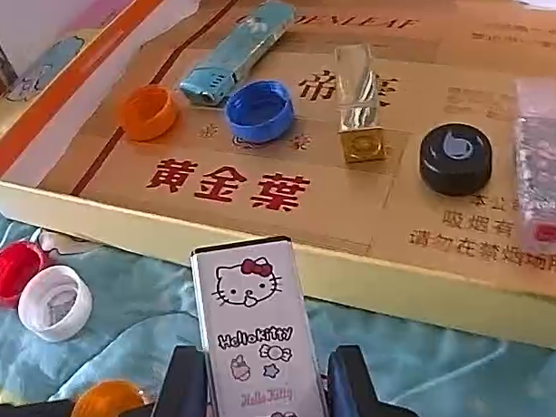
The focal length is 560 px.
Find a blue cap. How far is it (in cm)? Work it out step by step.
Pixel: (263, 111)
Edges: (228, 124), (291, 100)
Span in the image = sqrt((291 - 228)**2 + (124 - 100)**2) = 67 px
True span ~ 3.1 cm
Distance from the camera = focal length * true span / span in the image = 560 * 3.1 / 67 = 25.9 cm
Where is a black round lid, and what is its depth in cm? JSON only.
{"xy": [454, 151], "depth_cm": 20.6}
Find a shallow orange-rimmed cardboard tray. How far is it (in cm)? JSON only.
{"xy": [228, 196], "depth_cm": 23.7}
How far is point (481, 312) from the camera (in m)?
0.159
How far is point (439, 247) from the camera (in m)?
0.196
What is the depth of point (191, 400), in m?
0.101
